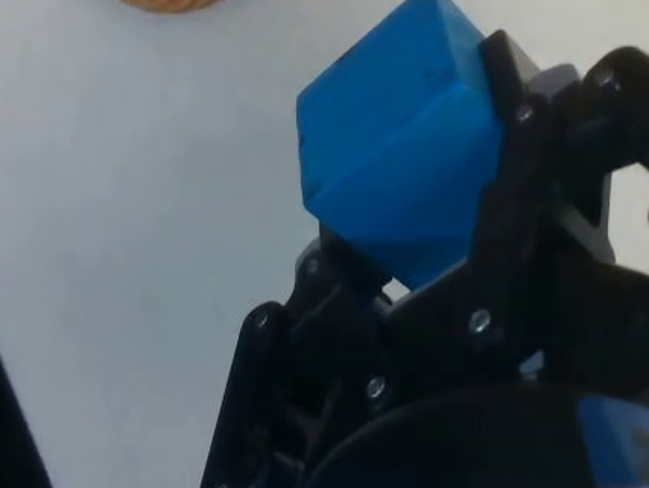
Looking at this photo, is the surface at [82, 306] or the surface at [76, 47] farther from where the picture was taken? the surface at [82, 306]
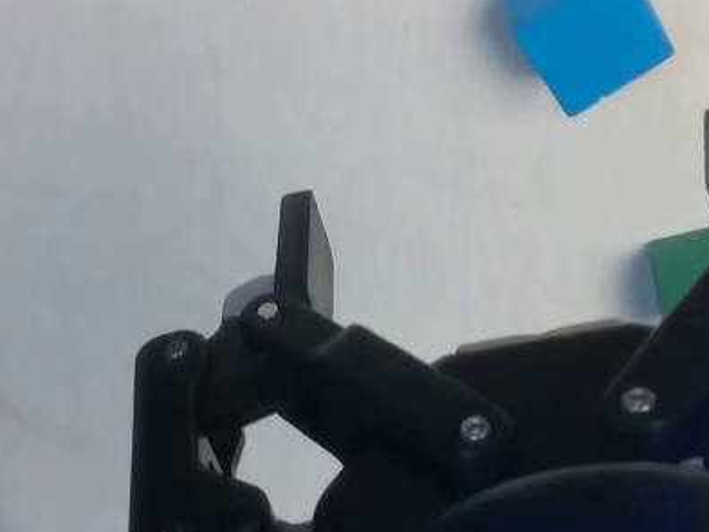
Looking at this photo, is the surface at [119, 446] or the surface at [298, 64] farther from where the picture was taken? the surface at [119, 446]
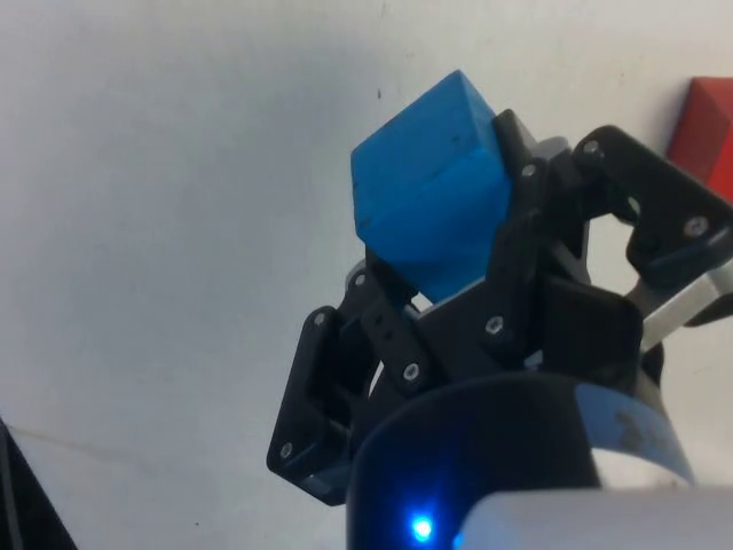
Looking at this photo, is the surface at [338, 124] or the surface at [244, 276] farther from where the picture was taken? the surface at [244, 276]
